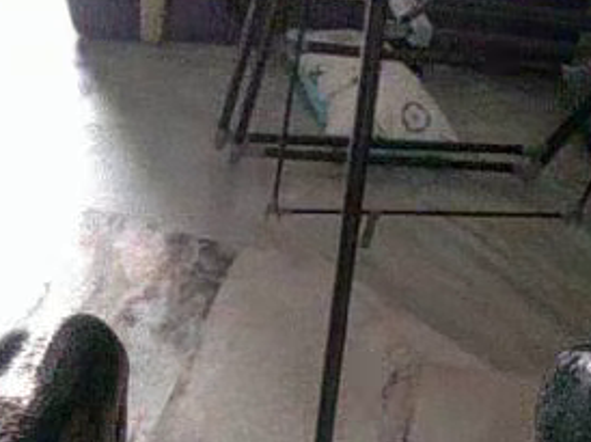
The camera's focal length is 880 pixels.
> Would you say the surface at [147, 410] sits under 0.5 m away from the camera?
No
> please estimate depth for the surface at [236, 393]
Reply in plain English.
The range from the camera to the surface at [236, 393] is 104.5 cm.
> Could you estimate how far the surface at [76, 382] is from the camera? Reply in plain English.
The surface at [76, 382] sits 8.0 cm from the camera.
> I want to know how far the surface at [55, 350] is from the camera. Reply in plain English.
The distance between the lens and the surface at [55, 350] is 8.5 cm.
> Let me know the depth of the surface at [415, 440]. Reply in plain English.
Looking through the camera, the surface at [415, 440] is about 103.0 cm away.
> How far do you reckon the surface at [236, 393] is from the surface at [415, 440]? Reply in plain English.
Between the surface at [236, 393] and the surface at [415, 440], the distance is 22.2 cm.
